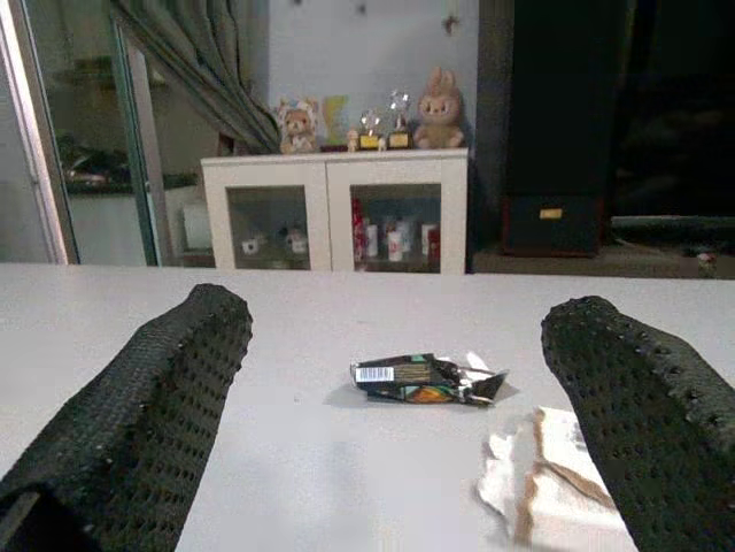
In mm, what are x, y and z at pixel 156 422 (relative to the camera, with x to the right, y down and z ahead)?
(-30, 21, 65)

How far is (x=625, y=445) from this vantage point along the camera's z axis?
77 millimetres

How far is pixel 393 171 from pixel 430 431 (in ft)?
2.946

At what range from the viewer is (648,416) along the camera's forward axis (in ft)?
0.232

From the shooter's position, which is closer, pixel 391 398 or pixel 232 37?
pixel 391 398

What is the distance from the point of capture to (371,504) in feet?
0.834

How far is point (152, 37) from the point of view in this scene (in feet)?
4.535

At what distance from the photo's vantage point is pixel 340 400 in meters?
0.360

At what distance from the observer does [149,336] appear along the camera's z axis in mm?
77

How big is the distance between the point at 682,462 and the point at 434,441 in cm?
25.7

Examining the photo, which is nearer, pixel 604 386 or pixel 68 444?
pixel 68 444

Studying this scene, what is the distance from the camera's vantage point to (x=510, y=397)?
352 millimetres

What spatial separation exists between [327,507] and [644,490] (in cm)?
21.4

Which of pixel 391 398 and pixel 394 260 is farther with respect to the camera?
pixel 394 260

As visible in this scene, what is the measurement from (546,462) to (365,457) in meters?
0.109

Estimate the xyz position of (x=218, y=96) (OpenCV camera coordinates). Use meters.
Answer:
(-0.455, -0.541, 1.414)

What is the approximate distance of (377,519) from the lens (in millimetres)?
244
